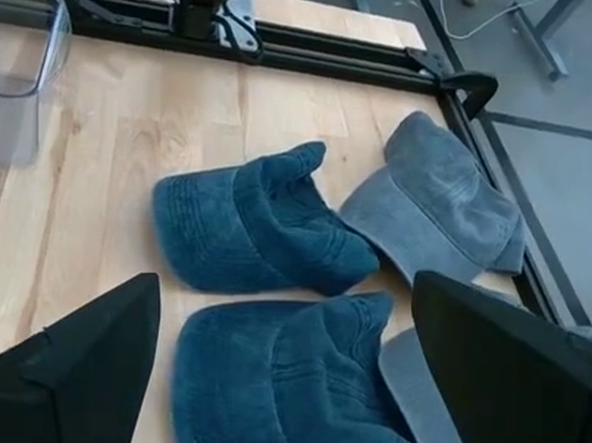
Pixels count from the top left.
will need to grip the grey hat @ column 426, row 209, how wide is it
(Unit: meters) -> 0.159 meters.
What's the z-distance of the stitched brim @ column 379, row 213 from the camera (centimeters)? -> 48.1 centimeters.
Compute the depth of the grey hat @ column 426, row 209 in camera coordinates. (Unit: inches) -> 19.2 inches.
